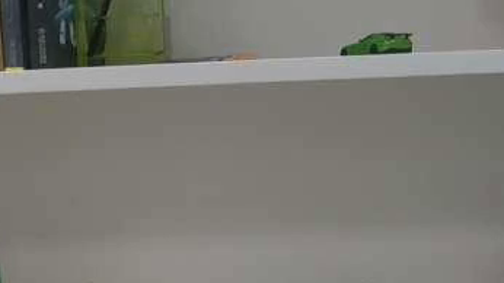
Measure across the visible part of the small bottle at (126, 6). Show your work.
Physical size ~ 9.0 cm
Edge pixels: (75, 9), (165, 4)
Size in the image = sqrt((165 - 75)**2 + (9 - 4)**2) = 90 px
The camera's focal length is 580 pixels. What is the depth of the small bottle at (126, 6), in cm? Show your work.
Distance = focal length * physical size / size in the image = 580 * 9.0 / 90 = 58.0 cm
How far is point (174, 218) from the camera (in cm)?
72.3
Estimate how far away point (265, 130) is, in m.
0.70
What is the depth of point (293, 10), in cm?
68.2
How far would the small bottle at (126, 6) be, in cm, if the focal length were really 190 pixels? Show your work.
Distance = focal length * physical size / size in the image = 190 * 9.0 / 90 = 19.0 cm
